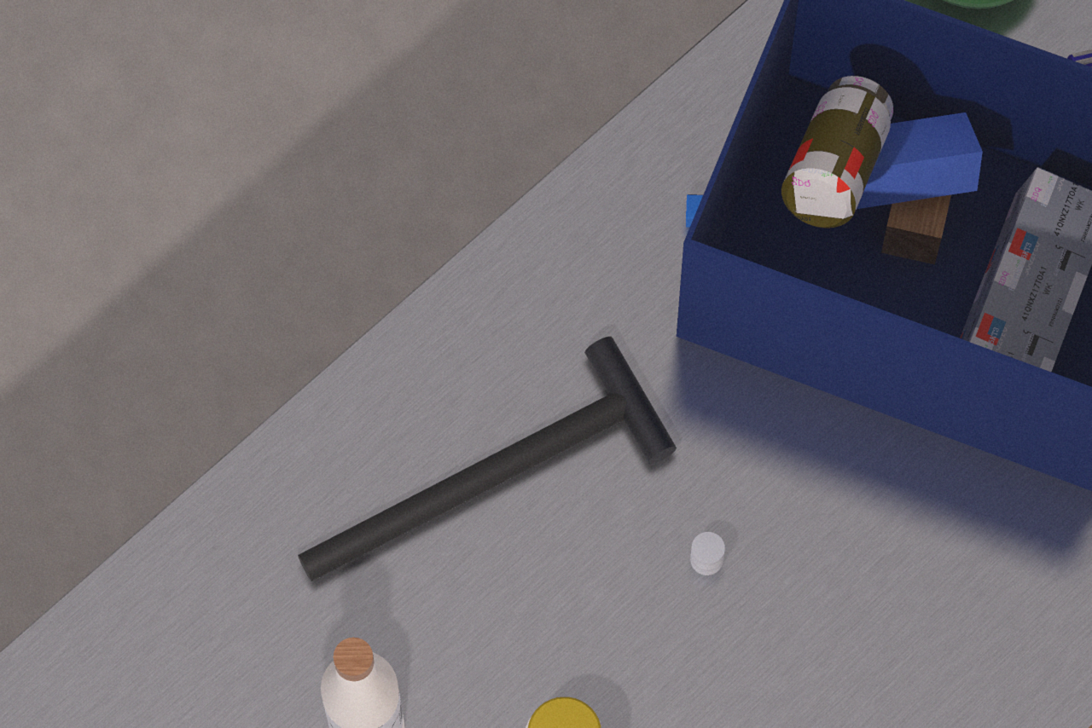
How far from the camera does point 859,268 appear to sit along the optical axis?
328.8cm

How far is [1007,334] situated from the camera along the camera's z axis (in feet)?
10.46

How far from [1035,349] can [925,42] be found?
0.877 ft

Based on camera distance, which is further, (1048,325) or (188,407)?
(188,407)

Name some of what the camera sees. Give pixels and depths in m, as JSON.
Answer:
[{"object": "hammer", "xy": [509, 462], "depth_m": 3.210}, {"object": "cylinder", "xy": [707, 553], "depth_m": 3.174}]

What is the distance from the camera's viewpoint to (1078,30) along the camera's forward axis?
3.36m

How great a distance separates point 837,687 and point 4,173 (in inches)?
50.25

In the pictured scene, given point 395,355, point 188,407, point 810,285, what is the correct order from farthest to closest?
point 188,407 → point 395,355 → point 810,285

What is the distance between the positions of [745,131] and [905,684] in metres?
0.47

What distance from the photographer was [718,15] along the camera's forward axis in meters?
4.11

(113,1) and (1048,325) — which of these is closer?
(1048,325)

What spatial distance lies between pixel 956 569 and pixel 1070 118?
0.38 metres

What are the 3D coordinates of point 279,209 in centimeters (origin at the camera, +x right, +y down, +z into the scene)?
(-27.6, -16.0, 403.8)

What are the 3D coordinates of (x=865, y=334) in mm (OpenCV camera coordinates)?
(254, -23, 3095)

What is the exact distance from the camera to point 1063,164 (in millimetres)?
3293

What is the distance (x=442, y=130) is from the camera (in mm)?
4066

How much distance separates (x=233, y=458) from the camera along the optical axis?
3.24 m

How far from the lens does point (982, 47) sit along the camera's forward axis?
10.318 ft
